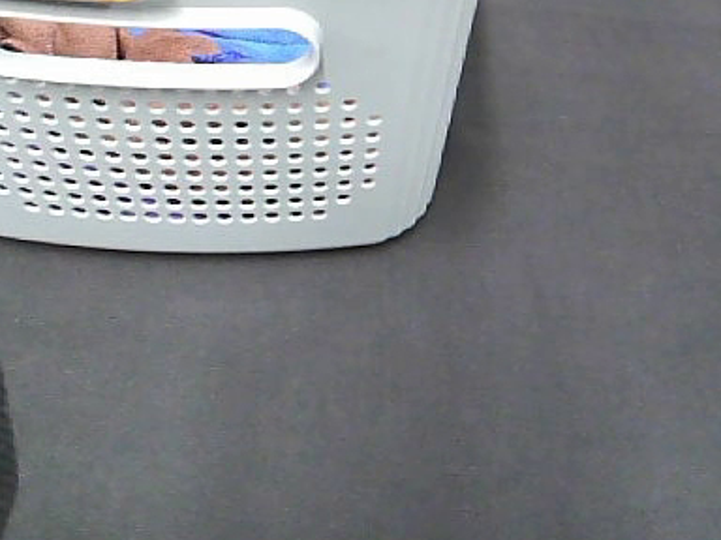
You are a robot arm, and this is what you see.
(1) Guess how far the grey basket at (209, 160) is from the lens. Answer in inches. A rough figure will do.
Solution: 14 inches
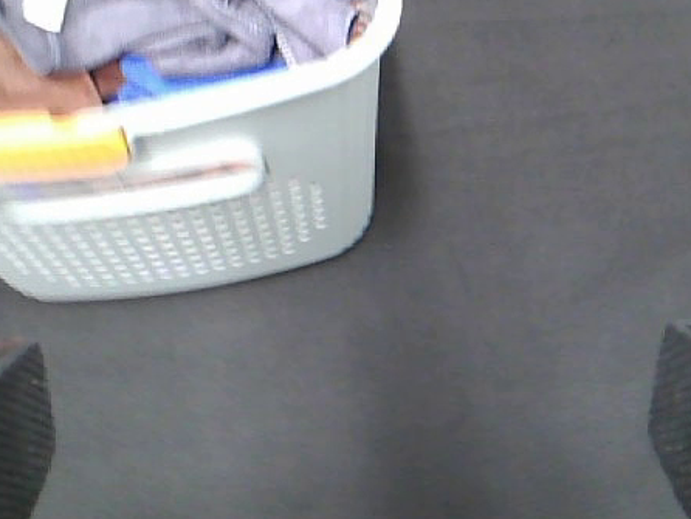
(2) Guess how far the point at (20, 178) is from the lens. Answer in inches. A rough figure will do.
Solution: 12 inches
